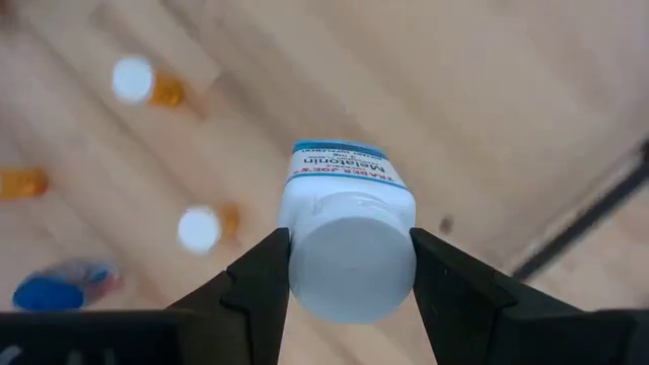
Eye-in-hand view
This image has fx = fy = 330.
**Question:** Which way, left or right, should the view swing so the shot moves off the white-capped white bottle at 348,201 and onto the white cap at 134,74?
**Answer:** left

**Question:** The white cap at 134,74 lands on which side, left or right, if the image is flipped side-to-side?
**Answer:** right

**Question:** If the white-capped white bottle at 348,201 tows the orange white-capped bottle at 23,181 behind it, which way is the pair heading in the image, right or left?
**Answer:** right

